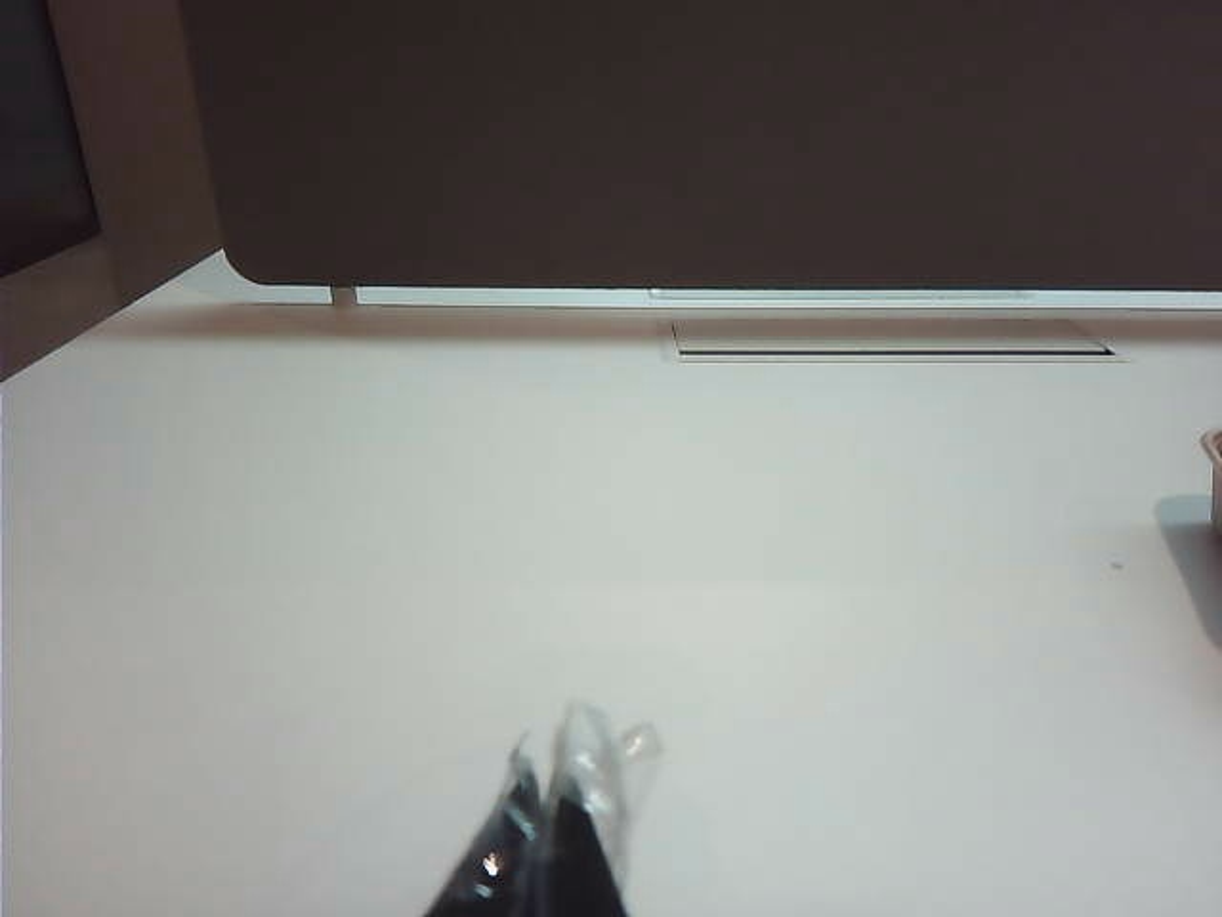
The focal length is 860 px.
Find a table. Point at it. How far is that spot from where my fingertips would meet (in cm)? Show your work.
Where the fingertips would meet: at (542, 808), depth: about 9.5 cm
Table: at (575, 497), depth: about 50.2 cm
Ahead = object depth - fingertip depth = 50.2 - 9.5 = 40.7 cm
Right of the fingertips: about -2.1 cm
Down from the fingertips: about -1.7 cm
Total distance = sqrt(ahead^2 + right^2 + down^2) = sqrt(40.7^2 + (-2.1)^2 + (-1.7)^2) = 40.8 cm
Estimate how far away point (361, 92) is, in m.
0.73
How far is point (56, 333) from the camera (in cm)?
270.8
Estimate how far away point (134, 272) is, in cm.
286.8
